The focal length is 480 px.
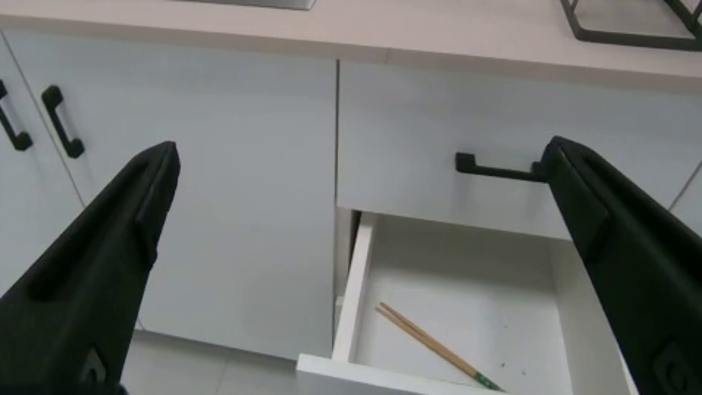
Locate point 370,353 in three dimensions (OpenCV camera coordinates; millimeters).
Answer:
(26, 213, 661)

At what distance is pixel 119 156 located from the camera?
0.614m

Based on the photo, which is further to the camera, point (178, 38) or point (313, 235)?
point (313, 235)

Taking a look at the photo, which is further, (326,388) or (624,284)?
(326,388)

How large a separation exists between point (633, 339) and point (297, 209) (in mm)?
546

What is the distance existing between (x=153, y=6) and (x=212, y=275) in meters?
0.419

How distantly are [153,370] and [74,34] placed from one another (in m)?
0.728

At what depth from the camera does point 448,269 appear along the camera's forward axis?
76.3 cm

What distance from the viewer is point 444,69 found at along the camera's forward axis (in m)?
0.447

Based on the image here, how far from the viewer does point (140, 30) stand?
467 mm

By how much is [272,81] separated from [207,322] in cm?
52.8

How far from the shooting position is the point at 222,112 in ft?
1.769

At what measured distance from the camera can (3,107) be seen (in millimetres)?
587

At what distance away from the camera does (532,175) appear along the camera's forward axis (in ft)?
1.683

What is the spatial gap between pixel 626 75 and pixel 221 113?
0.408 metres

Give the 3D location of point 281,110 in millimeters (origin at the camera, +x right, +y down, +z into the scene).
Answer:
(-78, -96, 527)

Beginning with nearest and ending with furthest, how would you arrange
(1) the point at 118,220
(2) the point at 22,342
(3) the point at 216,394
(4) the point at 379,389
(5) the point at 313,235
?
(2) the point at 22,342, (1) the point at 118,220, (4) the point at 379,389, (5) the point at 313,235, (3) the point at 216,394

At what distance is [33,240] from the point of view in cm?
78.2

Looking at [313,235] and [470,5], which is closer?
[470,5]

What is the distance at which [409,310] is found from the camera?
711 millimetres

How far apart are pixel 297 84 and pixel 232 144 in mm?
123

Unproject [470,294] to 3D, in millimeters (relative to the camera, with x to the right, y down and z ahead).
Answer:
(180, 146, 734)

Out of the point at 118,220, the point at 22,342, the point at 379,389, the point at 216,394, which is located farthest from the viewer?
the point at 216,394
